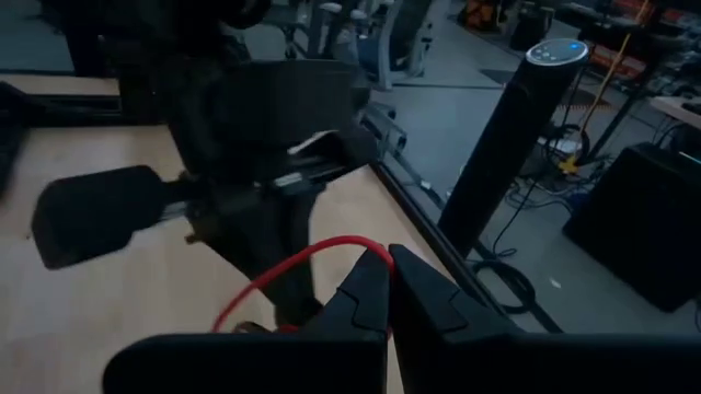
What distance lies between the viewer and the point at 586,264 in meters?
1.844

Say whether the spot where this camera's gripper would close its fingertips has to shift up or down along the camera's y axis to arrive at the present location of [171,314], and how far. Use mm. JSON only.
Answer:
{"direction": "down", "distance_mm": 100}

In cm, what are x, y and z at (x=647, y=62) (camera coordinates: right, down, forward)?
(170.7, -78.6, 204.3)

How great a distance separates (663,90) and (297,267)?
257.0 cm

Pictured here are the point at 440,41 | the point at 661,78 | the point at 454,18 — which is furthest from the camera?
the point at 454,18

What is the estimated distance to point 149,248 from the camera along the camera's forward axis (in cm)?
41.4

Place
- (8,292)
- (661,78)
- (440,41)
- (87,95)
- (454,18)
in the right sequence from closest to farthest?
(8,292), (87,95), (661,78), (440,41), (454,18)

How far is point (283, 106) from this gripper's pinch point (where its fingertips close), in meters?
0.083

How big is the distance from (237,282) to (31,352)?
181 mm

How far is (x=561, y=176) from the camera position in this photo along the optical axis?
2.294 m

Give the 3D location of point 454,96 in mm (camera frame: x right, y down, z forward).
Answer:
(966, -978, 3421)

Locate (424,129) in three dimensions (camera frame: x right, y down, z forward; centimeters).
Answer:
(54.2, -52.6, 272.8)

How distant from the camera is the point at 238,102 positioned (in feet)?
0.537

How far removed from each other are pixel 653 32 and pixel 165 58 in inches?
100.72

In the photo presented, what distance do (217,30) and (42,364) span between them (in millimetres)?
325

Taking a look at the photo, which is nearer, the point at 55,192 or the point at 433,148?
the point at 55,192

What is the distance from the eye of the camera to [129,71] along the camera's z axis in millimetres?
542

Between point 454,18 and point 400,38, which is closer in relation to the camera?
point 400,38

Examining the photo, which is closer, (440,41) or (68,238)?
(68,238)

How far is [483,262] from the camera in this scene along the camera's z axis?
1.657 metres

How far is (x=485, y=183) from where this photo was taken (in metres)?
1.018

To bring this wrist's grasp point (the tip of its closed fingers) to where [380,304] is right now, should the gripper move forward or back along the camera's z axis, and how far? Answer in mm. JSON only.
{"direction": "back", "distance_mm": 42}

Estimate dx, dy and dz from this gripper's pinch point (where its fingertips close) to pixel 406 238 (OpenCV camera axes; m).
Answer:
(0.068, 0.040, 0.418)

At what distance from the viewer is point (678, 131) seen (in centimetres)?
193.0

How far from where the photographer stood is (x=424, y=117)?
2.890 meters

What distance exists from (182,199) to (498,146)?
92.4cm

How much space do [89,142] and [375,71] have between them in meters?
1.692
